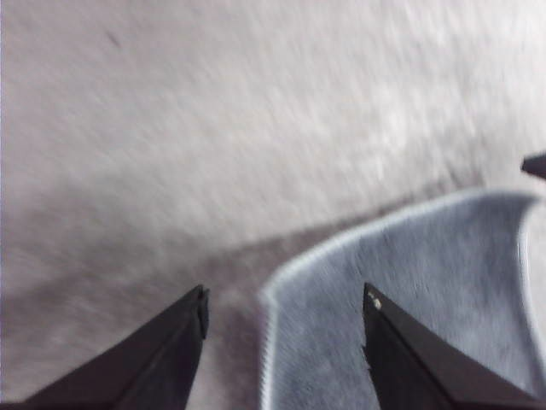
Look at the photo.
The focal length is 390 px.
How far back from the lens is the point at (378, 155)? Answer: Along the camera's viewing axis, the point at (378, 155) is 241 millimeters out.
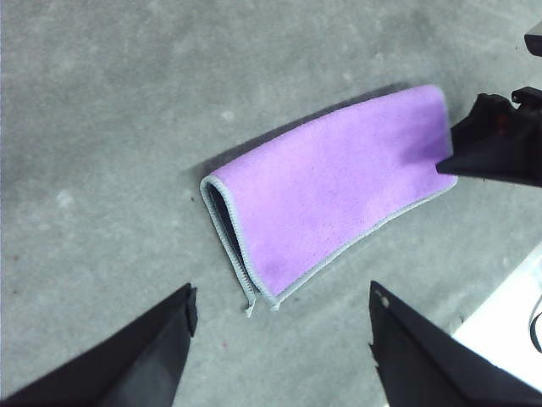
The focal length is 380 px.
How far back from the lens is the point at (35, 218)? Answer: Along the camera's viewing axis, the point at (35, 218) is 235 millimeters out.
